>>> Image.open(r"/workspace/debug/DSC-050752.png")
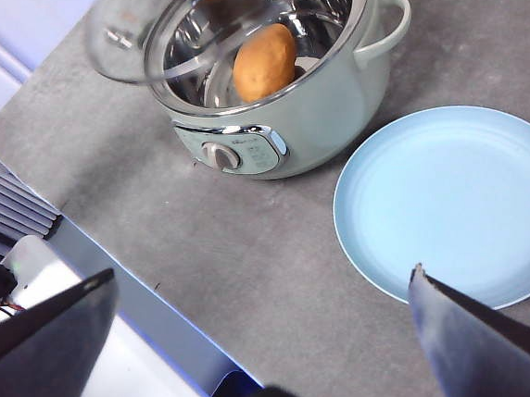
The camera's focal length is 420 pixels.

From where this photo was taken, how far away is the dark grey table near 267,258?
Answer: About 0.434 meters.
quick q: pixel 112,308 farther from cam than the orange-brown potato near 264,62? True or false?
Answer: False.
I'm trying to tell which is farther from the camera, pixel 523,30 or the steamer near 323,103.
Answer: Pixel 523,30.
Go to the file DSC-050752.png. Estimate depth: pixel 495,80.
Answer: About 0.431 meters.
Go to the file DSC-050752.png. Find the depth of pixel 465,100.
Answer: About 0.433 meters.
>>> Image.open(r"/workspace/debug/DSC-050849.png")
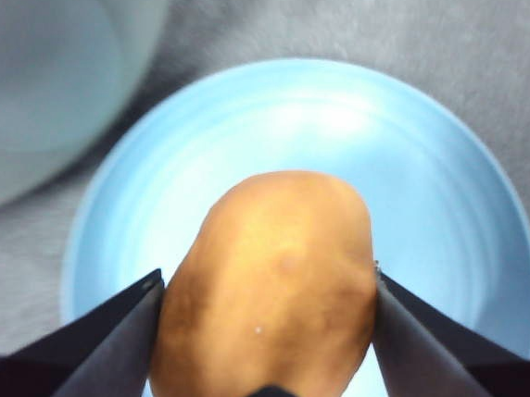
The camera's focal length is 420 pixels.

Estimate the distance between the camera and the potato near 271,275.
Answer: About 0.096 meters.
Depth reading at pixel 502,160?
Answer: About 0.215 meters.
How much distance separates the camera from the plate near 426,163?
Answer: About 0.206 meters.
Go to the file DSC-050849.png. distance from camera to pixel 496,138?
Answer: About 0.218 meters.
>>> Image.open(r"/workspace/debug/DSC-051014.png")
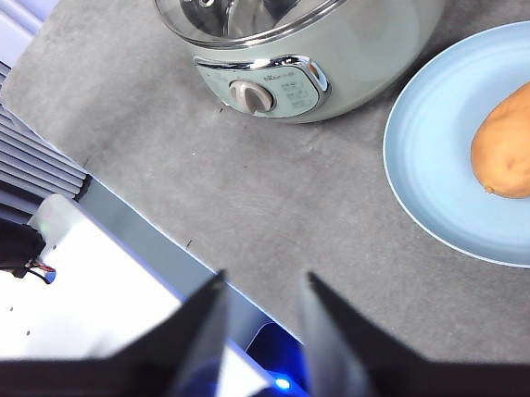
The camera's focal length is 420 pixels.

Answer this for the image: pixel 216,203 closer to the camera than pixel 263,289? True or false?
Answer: False.
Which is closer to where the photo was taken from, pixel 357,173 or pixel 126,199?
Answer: Pixel 357,173.
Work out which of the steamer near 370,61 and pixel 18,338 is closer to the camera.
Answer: The steamer near 370,61.
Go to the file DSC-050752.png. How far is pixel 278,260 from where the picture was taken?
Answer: About 0.429 meters.
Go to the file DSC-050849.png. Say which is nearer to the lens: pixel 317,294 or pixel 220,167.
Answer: Pixel 317,294.
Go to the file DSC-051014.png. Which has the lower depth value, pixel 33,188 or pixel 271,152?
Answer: Pixel 271,152.
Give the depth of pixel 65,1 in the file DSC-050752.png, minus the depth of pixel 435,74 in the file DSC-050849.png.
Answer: 1.088 meters.
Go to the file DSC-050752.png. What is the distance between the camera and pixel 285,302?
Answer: About 0.405 meters.
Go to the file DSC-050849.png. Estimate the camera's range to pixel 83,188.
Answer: About 0.214 meters.
